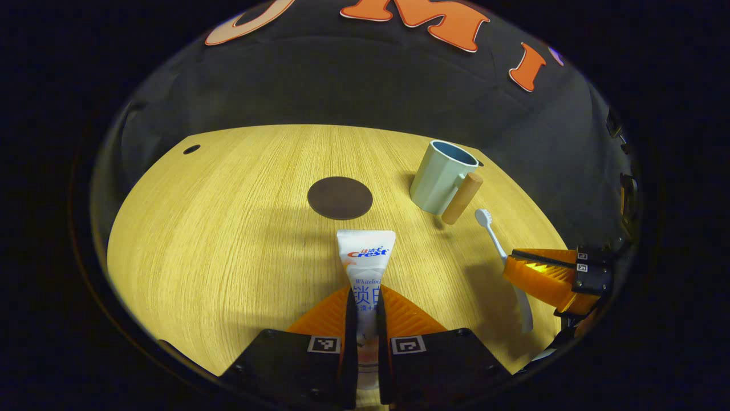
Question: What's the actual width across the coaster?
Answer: 10.0 cm

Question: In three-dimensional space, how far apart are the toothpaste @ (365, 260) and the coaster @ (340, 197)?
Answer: 16.3 cm

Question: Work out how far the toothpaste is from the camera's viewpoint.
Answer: 12.4 cm

